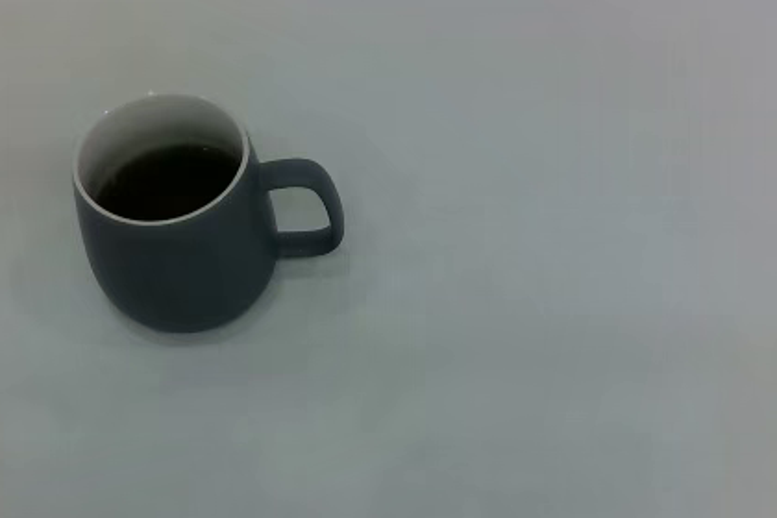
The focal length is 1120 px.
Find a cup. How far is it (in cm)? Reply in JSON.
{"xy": [189, 272], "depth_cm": 53.5}
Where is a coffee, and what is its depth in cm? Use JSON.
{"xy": [178, 180], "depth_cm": 58.6}
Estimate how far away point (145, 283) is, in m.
0.545
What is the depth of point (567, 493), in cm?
52.4
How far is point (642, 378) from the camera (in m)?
0.554
